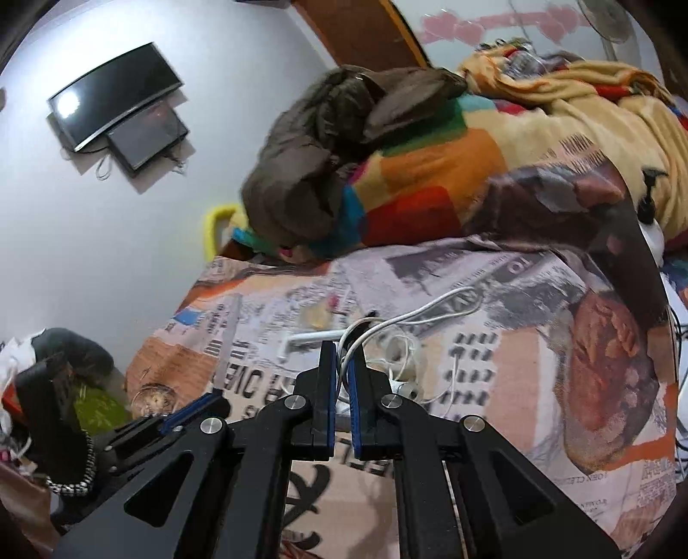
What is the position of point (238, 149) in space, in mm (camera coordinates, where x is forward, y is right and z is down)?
(1415, -608, -836)

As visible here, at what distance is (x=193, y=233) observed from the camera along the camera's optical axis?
1240mm

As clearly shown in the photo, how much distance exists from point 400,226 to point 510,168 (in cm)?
18.8

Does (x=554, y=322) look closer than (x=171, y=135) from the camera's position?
Yes

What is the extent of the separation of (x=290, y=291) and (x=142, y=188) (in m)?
1.18

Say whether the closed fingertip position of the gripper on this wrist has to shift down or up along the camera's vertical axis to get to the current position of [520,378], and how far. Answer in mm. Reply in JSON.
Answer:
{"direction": "down", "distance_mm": 35}

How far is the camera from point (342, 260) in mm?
387

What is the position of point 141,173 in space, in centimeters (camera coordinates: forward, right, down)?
(98.0, -97.7, -56.1)

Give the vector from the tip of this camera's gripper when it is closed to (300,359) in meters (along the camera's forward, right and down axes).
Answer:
(0.167, -0.042, 0.050)

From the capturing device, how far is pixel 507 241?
0.26 m

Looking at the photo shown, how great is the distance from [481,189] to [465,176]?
3.1 cm

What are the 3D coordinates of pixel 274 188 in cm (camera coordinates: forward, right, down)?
(36.1, -8.9, -13.9)

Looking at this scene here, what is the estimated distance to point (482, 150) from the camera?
0.28 metres

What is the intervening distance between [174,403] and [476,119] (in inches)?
27.50

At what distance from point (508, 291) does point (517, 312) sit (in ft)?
0.08

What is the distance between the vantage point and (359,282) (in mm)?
333

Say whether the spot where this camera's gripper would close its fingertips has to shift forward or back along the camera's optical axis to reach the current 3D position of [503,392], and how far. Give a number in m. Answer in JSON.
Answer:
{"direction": "forward", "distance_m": 0.029}

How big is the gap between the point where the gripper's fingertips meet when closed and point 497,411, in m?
0.13

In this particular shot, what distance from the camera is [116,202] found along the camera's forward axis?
897mm

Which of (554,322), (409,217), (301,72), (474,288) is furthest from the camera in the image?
(301,72)

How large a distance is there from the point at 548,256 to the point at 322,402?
10.24 inches

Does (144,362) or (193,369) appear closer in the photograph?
(193,369)

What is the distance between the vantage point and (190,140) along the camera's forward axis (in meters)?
1.17

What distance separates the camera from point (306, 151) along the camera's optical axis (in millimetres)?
375

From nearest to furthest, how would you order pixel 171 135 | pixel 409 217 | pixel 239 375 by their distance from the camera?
1. pixel 239 375
2. pixel 409 217
3. pixel 171 135

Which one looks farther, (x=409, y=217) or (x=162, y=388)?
(x=162, y=388)

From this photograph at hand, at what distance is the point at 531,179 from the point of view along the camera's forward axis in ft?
0.76
